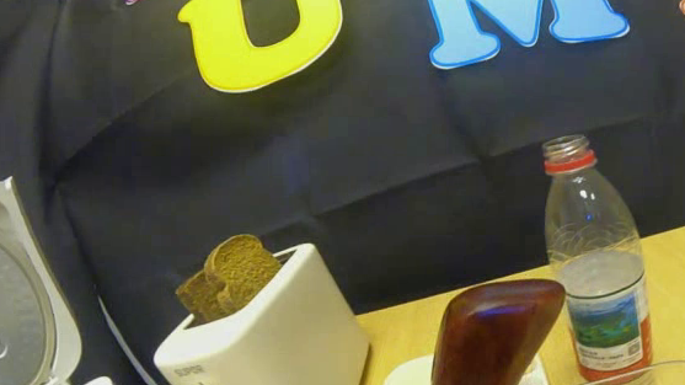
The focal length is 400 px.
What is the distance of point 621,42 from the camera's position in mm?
477

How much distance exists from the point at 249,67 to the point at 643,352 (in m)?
0.716

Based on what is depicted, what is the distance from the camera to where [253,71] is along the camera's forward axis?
2.177 ft

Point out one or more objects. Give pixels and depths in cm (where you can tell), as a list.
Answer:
- white toaster (269,363): 28.5 cm
- brown wooden spoon (486,363): 7.3 cm
- water bottle (595,277)

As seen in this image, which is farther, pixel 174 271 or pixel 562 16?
pixel 174 271

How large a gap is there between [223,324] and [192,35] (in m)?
0.645

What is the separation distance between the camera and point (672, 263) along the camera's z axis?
0.328 meters

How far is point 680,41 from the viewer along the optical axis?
1.431 ft

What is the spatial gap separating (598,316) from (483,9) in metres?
0.555

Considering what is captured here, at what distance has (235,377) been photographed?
0.881 feet

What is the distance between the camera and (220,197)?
72.8 cm

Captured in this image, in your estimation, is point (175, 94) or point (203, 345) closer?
point (203, 345)

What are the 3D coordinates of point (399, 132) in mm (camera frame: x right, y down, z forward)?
(84, -108, 613)

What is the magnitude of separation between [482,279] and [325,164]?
0.342 metres

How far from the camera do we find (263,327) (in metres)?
0.293

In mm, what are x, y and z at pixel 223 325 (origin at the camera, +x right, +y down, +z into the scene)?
(-102, 112, 293)

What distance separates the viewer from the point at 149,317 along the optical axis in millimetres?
856

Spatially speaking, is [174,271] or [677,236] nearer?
[677,236]
